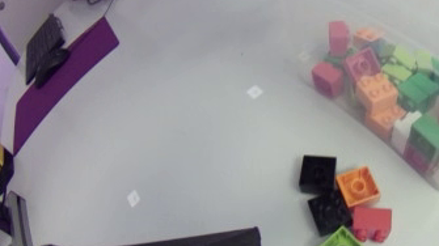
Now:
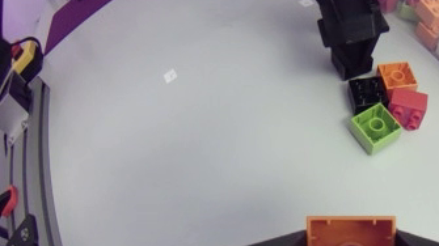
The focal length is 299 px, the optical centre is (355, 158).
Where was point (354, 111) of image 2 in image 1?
[318, 233]
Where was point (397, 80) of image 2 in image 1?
[358, 192]
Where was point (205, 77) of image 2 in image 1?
[167, 199]
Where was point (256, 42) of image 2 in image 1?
[210, 153]
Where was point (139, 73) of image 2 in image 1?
[105, 190]
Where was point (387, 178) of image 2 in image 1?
out of view
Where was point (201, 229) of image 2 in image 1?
out of view
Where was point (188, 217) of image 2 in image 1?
out of view
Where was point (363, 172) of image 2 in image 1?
out of view
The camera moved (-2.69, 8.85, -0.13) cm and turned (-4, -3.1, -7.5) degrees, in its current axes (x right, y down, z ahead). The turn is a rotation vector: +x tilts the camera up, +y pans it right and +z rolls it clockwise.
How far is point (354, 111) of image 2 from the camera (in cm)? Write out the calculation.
Same point in image 1: (318, 233)
Lens distortion: small
With the camera's turn undone = (318, 233) rotated by (4, 3.1, 7.5) degrees = (327, 207)
Disparity in y = 207 - 111 = 96 px
Pixels from centre = 207 - 158 = 49 px
Depth = (focal length * move down - pixels from centre * move ahead) / disparity = (299 * 8.85 - 49 * (-0.13)) / 96 = (2646.15 - (-6.37)) / 96 = 2652.52 / 96 = 27.6 cm
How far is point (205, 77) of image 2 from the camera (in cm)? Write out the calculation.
Same point in image 1: (167, 199)
Lens distortion: too large to triangulate
Depth by eye: about 29.4 cm
